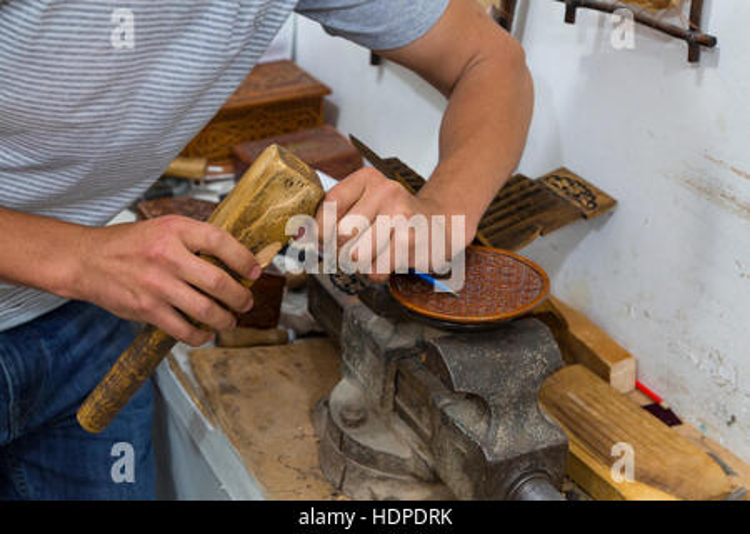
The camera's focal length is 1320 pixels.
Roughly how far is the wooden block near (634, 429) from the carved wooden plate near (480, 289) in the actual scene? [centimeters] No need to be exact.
27
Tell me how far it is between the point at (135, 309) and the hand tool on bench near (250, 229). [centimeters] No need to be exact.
12
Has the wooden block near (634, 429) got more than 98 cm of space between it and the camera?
yes
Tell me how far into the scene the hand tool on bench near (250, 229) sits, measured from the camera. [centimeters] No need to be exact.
111
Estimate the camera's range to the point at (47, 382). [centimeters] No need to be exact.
142
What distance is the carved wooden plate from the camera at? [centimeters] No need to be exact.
123
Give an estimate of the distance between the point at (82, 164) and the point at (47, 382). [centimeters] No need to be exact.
28
